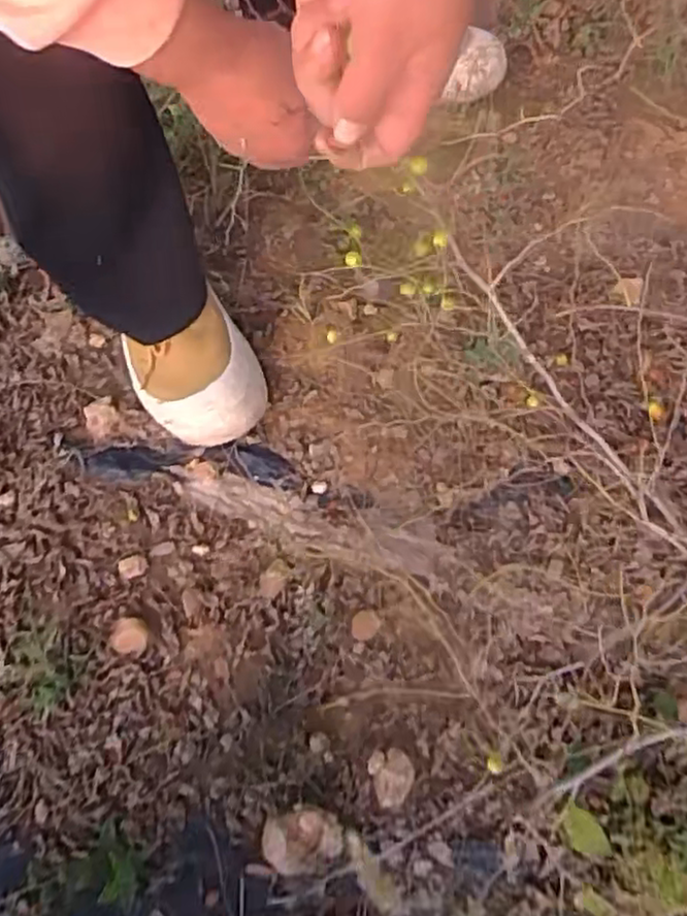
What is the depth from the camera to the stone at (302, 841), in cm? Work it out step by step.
Edges: (261, 841), (345, 841)
True size across the line of sight ≈ 6.0 cm
Size in the image = 345 − 261 = 84 px
Focal length ≈ 730 px
Depth = focal length × true size ÷ size in the image = 730 × 6.0 ÷ 84 = 52.1 cm
